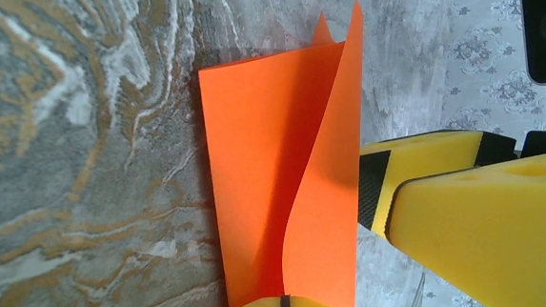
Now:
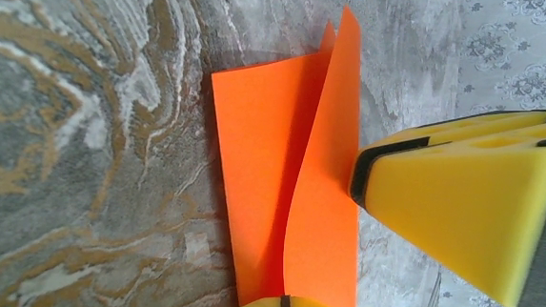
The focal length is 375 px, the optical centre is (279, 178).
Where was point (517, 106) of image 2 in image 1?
[502, 109]
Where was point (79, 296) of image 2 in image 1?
[57, 284]
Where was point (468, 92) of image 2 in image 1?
[454, 94]
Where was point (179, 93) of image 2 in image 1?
[170, 73]
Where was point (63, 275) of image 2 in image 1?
[40, 261]
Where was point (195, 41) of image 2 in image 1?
[188, 18]
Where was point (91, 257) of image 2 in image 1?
[71, 243]
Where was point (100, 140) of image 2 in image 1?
[84, 116]
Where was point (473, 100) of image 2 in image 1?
[458, 103]
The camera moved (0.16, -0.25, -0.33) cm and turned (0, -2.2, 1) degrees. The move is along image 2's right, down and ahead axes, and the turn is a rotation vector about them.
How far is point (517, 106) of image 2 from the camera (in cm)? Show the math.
In image 1: (502, 109)
Lens distortion: small
Without the rotation = (502, 109) rotated by (0, 2.2, -1) degrees = (521, 103)
Shift in x = 521 − 517 = 4 px, too small to triangulate
Estimated depth ≈ 53.8 cm
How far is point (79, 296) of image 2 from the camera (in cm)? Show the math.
In image 1: (57, 284)
Lens distortion: small
Without the rotation = (57, 284) rotated by (0, 2.2, -1) degrees = (78, 285)
Shift in y = 285 − 296 = -11 px
Pixels from centre = 285 − 178 = 107 px
Depth = (focal length × move down − pixels from centre × move ahead) ÷ shift = (375 × (-0.25) − 107 × (-0.33)) ÷ (-11) = (-93.75 − (-35.31)) ÷ (-11) = -58.44 ÷ (-11) = 5.3 cm
